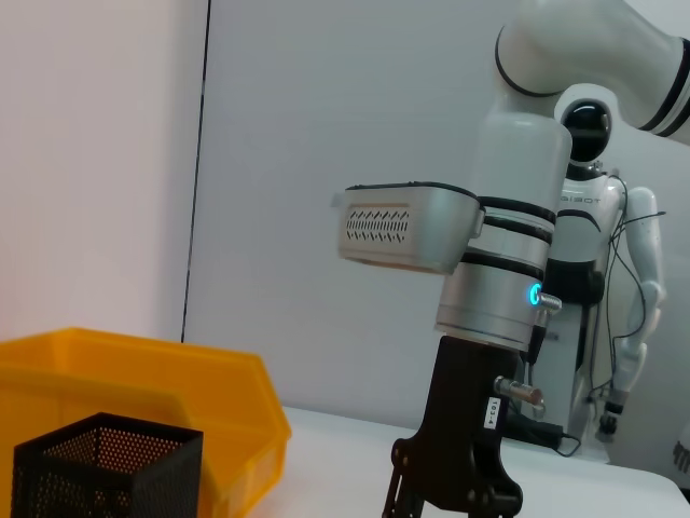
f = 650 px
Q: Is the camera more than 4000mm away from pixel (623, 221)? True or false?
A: False
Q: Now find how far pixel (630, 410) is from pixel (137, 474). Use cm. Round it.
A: That's roughly 275cm.
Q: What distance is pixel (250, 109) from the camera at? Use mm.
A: Depth: 859mm.
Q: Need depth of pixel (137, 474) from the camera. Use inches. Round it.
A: It's about 13in away.
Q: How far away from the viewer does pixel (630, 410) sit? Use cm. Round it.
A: It's about 270cm away.
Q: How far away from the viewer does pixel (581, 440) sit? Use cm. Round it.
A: Roughly 236cm from the viewpoint.
